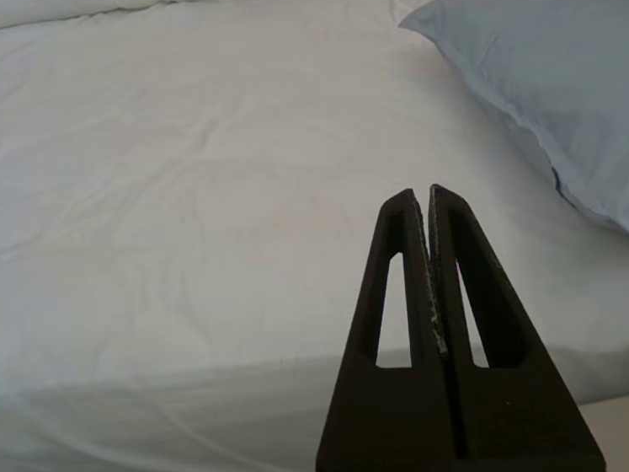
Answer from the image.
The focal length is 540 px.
Query: Where along the depth axis is point (619, 103), counting from the camera?
A. 22.6 cm
B. 42.1 cm
C. 12.2 cm
D. 78.2 cm
Result: B. 42.1 cm
Query: I'm trying to figure out if point (7, 107) or point (93, 405) is closer to the camera. Which?
A. point (7, 107)
B. point (93, 405)
Result: B. point (93, 405)
Query: Tell me which of point (504, 233) and point (316, 138) sits nearer to the lens.
A. point (316, 138)
B. point (504, 233)
Result: B. point (504, 233)
Query: Could you estimate how far point (508, 106) is from the camera?
A. 32.5 cm
B. 54.6 cm
Result: B. 54.6 cm
Query: At what distance from the camera does point (182, 9) appear?
A. 433.1 cm
B. 120.8 cm
C. 228.7 cm
D. 820.2 cm
Result: B. 120.8 cm
